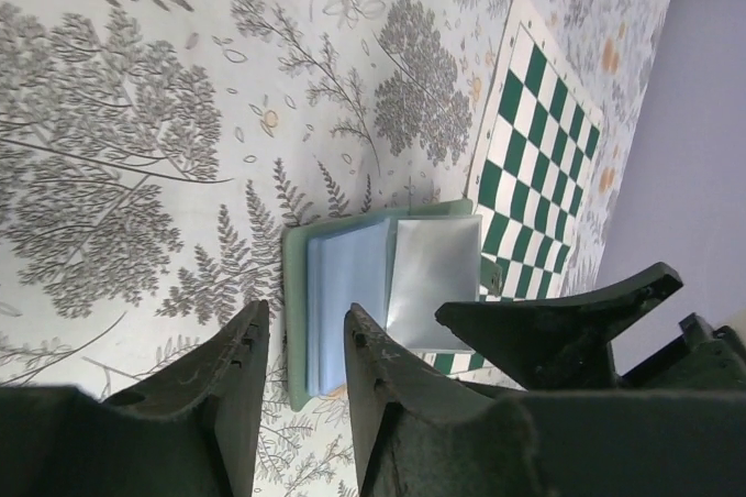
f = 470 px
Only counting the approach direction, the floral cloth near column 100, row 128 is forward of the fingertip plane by 5.6 centimeters.
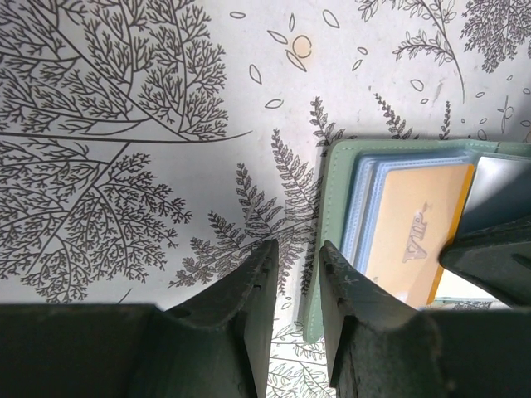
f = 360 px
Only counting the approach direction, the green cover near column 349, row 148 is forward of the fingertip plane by 2.9 centimeters.
